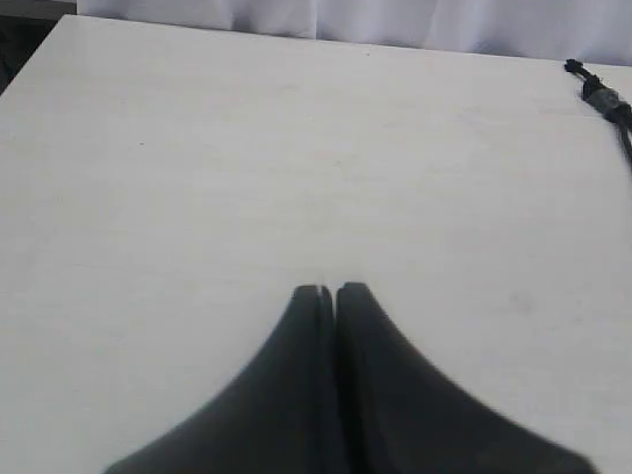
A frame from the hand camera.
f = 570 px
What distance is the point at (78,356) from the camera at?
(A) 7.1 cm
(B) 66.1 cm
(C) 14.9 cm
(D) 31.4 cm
(D)
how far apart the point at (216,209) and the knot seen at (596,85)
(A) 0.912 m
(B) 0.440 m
(B)
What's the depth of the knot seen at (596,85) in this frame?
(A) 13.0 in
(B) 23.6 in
(B)
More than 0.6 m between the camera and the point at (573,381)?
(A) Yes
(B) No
(B)
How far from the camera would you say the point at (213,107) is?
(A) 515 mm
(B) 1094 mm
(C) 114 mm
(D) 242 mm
(A)
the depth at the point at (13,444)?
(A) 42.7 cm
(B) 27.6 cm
(B)
